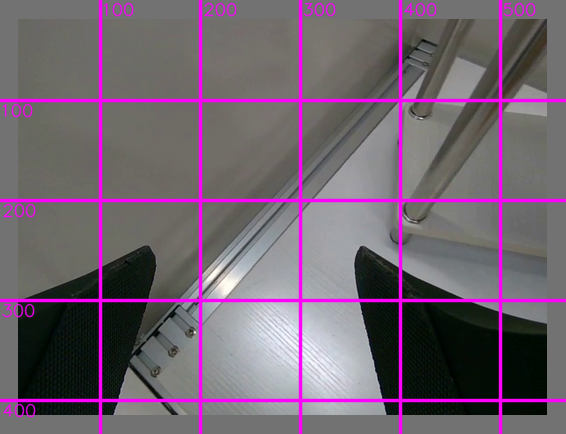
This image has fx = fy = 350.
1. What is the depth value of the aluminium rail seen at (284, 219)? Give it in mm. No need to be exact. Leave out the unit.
483
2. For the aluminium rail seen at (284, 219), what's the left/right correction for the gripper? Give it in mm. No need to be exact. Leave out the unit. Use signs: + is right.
29
